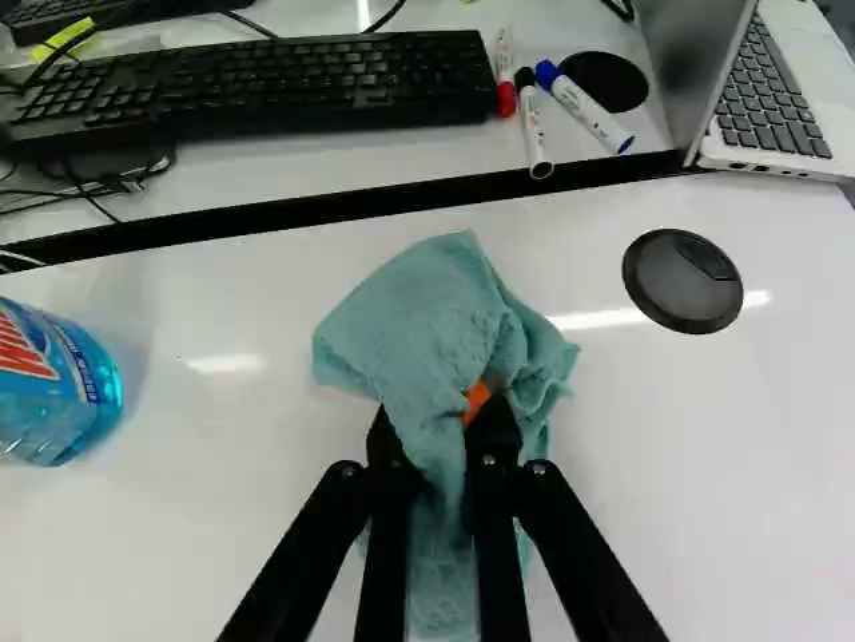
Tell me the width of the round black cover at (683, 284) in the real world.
0.09 meters
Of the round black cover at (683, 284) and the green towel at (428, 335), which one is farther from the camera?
The round black cover
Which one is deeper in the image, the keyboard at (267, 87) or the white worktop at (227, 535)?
The keyboard
